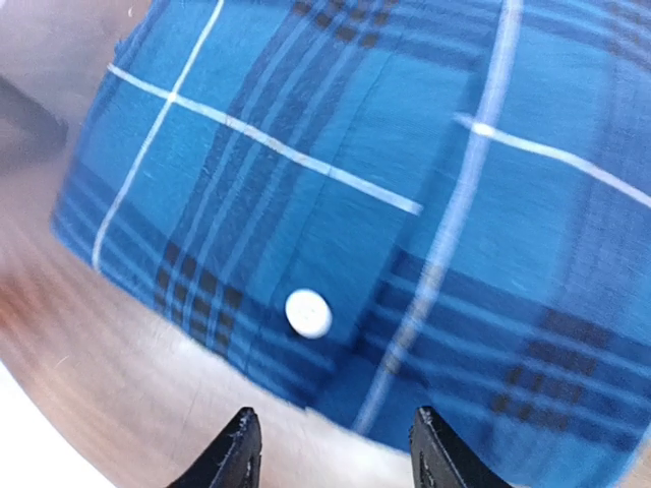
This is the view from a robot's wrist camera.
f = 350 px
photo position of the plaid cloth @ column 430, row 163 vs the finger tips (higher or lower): higher
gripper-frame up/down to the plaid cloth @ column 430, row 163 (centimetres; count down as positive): -6.9
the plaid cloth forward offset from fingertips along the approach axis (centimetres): 3.7
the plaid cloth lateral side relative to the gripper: right
